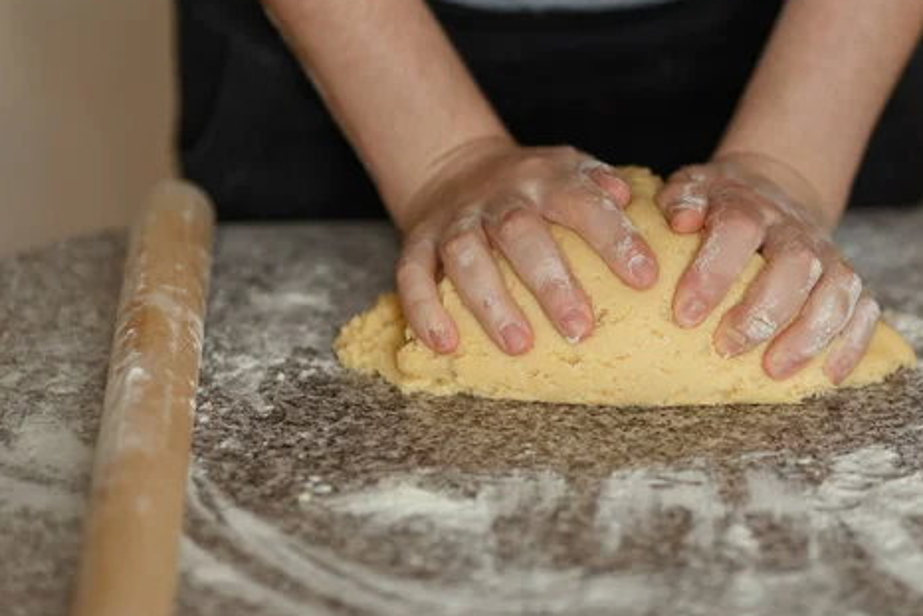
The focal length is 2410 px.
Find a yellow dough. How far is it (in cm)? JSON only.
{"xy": [616, 339], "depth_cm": 103.2}
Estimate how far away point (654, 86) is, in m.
1.34
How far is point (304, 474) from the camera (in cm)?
97.5
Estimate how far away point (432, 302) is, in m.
1.05
